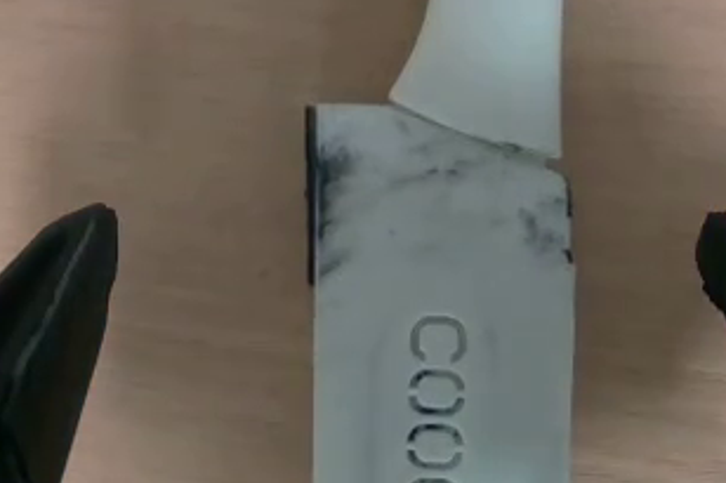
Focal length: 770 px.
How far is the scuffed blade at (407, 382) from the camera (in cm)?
11.6
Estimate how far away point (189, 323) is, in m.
0.136
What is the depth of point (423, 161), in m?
0.116
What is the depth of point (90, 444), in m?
0.138
